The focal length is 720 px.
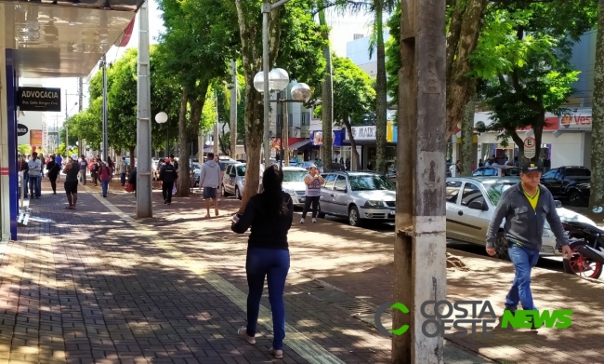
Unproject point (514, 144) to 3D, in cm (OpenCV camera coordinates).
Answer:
(1373, -240, 4641)

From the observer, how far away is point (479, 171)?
108 ft

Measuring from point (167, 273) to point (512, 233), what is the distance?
5.26 m

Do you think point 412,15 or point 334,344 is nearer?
point 412,15

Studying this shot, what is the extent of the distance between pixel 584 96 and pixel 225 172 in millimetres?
21589

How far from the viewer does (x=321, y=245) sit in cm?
1412

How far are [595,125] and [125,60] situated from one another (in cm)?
3131

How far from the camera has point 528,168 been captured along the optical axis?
713 cm

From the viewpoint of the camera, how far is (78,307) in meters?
7.91

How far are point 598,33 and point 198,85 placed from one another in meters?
14.1

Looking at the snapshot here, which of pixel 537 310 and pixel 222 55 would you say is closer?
pixel 537 310

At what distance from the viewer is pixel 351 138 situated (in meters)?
53.7

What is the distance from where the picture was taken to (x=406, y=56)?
18.8ft

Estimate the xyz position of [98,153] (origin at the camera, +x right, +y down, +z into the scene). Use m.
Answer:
(-19.83, -2.81, 70.06)

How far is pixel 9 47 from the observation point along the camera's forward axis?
39.4 ft

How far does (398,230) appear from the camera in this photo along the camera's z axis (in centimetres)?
578

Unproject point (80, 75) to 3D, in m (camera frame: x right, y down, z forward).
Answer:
(-5.25, -2.51, 16.98)

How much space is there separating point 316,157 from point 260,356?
212 feet

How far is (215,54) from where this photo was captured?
2455cm

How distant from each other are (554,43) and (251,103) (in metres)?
18.2

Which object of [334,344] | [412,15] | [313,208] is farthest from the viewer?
[313,208]

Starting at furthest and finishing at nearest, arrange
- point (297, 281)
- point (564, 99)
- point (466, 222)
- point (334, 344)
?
point (564, 99) → point (466, 222) → point (297, 281) → point (334, 344)

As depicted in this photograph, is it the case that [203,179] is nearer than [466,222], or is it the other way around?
[466,222]
